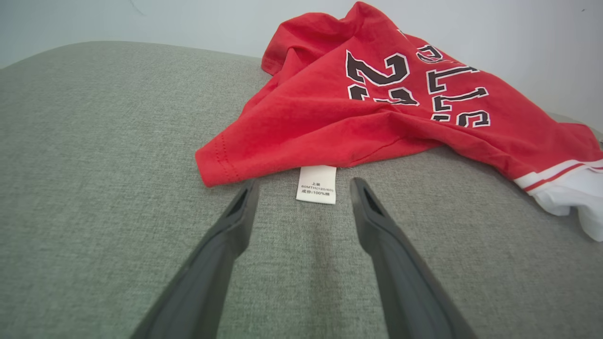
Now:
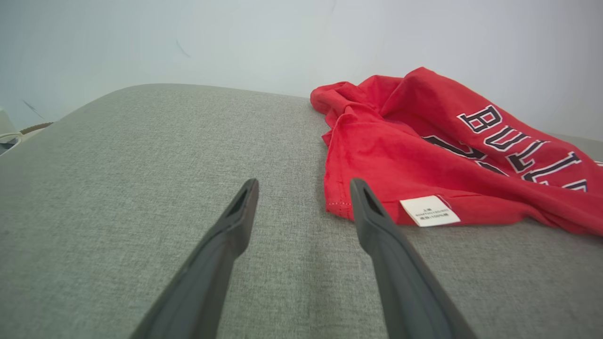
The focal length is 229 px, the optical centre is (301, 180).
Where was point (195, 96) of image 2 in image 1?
[143, 51]
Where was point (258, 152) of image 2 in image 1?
[204, 104]
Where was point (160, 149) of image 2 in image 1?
[94, 99]
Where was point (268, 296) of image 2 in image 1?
[195, 237]
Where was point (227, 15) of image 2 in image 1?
out of view
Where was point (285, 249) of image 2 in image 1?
[220, 193]
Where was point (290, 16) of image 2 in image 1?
out of view
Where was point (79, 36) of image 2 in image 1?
out of view
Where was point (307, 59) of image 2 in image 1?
[273, 21]
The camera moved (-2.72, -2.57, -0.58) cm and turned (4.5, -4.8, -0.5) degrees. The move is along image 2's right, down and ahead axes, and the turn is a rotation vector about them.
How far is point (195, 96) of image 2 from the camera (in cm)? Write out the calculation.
Same point in image 1: (143, 51)
Lens distortion: too large to triangulate
Estimated depth ~ 31.1 cm
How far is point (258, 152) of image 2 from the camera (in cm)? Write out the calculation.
Same point in image 1: (204, 104)
Lens distortion: small
With the camera's turn undone = (204, 104) rotated by (-4.5, 4.8, 0.5) degrees = (228, 125)
Disparity in x = 228 - 258 = -30 px
Pixels from centre = 228 - 301 = -73 px
Depth = (focal length * move right - pixels from centre * move ahead) / disparity = (229 * (-2.72) - (-73) * (-0.58)) / (-30) = (-622.88 - 42.34) / (-30) = -665.22 / (-30) = 22.2 cm
